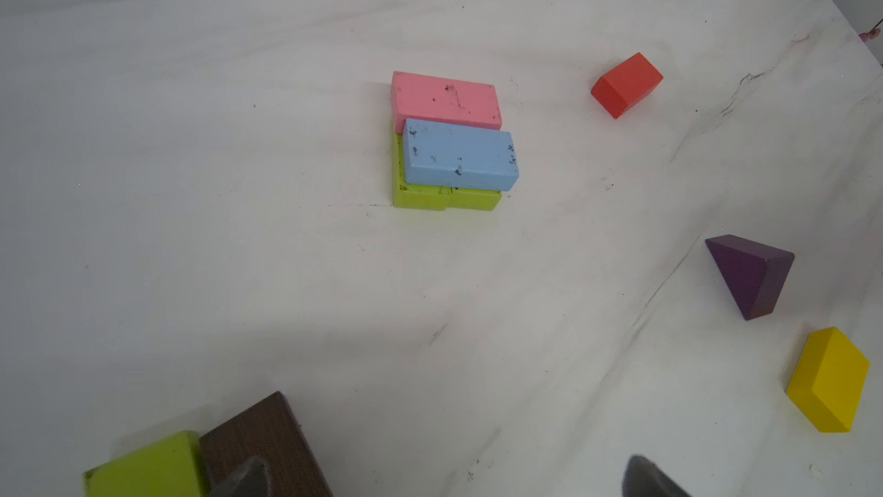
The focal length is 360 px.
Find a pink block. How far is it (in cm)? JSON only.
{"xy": [446, 100], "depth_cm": 20.1}
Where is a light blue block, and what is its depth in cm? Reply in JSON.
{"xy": [460, 151], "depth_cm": 19.1}
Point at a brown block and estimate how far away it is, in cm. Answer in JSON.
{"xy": [282, 490], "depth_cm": 13.0}
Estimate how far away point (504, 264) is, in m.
0.209
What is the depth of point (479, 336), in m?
0.188
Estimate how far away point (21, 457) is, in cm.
12.6
